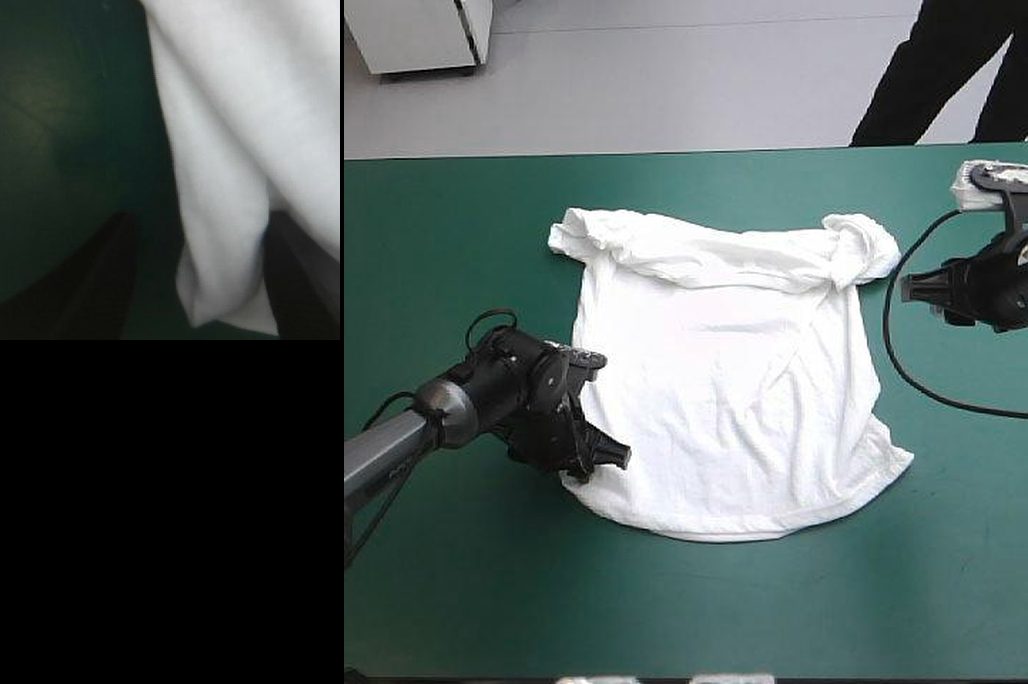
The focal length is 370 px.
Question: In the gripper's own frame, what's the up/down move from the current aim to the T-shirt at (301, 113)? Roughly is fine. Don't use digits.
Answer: up four centimetres

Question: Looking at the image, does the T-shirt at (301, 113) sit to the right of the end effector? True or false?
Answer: true

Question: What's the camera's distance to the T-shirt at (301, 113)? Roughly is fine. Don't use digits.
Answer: ten centimetres

